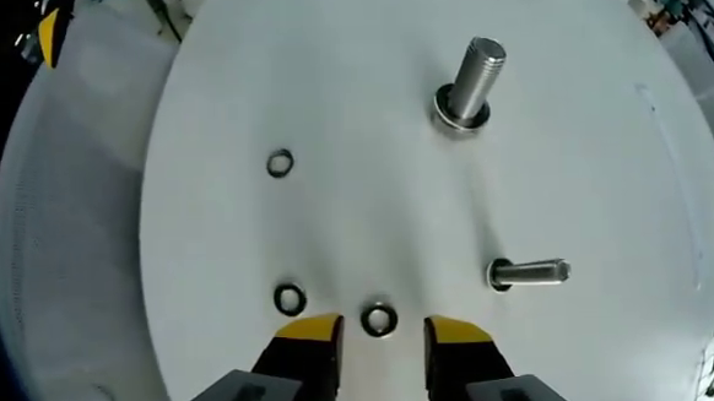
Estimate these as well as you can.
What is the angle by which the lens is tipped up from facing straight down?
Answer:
17 deg.
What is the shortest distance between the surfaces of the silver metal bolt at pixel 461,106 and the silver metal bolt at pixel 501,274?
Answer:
7.1 centimeters.
